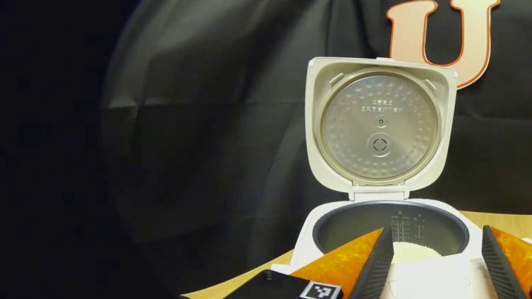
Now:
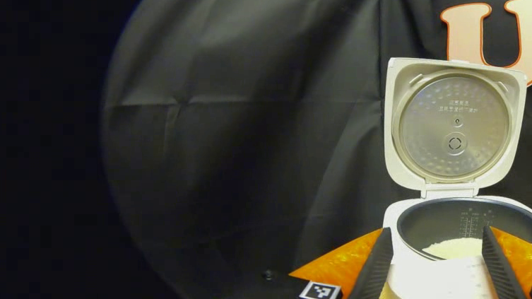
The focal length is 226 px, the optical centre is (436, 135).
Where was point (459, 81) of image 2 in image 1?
[383, 80]
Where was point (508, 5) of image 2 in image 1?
[454, 1]
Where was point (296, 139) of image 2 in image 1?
[240, 140]
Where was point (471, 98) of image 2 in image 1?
[395, 97]
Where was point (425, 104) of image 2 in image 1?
[346, 104]
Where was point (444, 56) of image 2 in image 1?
[384, 54]
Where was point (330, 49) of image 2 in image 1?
[276, 49]
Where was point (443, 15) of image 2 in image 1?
[389, 12]
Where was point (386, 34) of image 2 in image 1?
[334, 32]
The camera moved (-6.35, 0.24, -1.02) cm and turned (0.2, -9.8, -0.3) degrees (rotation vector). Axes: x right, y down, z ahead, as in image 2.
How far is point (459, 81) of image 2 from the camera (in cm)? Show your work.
In image 1: (383, 80)
Lens distortion: too large to triangulate
Depth by eye ≈ 35.7 cm
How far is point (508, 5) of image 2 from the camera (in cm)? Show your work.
In image 1: (454, 1)
Lens distortion: too large to triangulate
Depth by eye ≈ 53.4 cm
